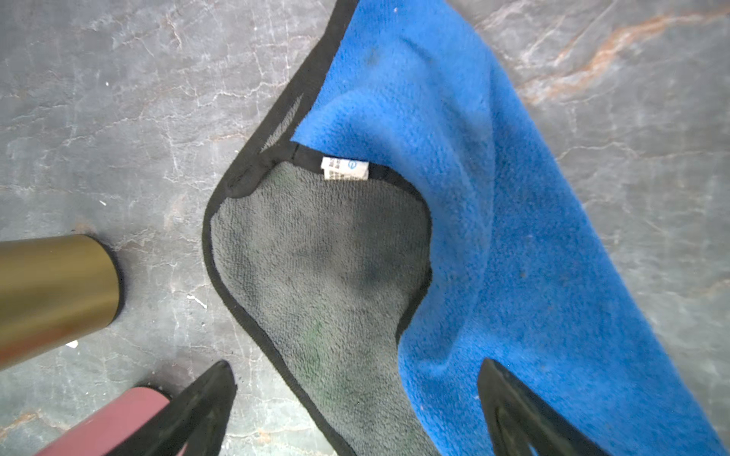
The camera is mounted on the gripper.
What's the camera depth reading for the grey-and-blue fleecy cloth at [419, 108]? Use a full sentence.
The depth at the grey-and-blue fleecy cloth at [419, 108] is 10 cm.
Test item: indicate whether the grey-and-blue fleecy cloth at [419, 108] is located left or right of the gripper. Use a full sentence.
Compared with the jaws, the grey-and-blue fleecy cloth at [419, 108] is off to the right.
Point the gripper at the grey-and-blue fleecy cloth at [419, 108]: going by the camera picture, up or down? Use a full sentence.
Per the wrist feed, pointing the jaws at the grey-and-blue fleecy cloth at [419, 108] needs a move up.
